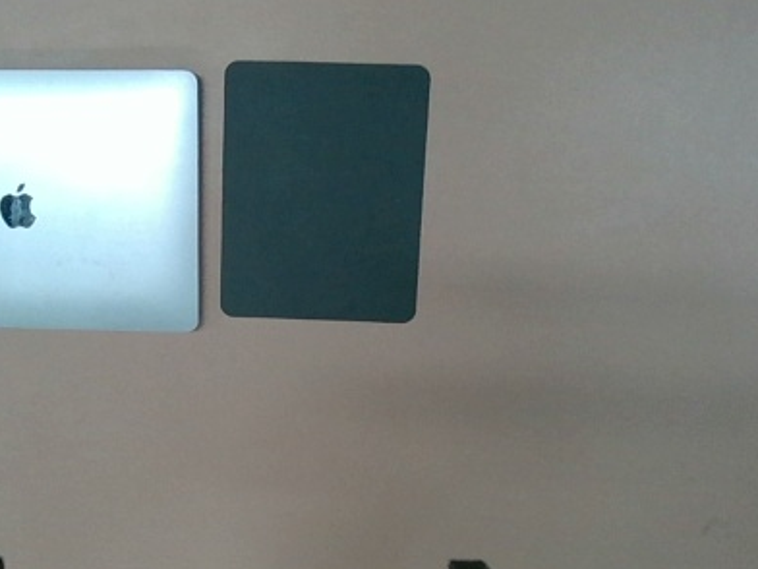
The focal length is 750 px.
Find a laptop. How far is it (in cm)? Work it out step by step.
Pixel: (28, 196)
Opposite edges: (14, 72), (14, 326)
Span in the image = 326 - 72 = 254 px
Actual span ≈ 20.8 cm
Distance = focal length · actual span / span in the image = 750 · 20.8 / 254 = 61.4 cm
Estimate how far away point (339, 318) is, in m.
0.632
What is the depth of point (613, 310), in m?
0.622
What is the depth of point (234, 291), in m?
0.630
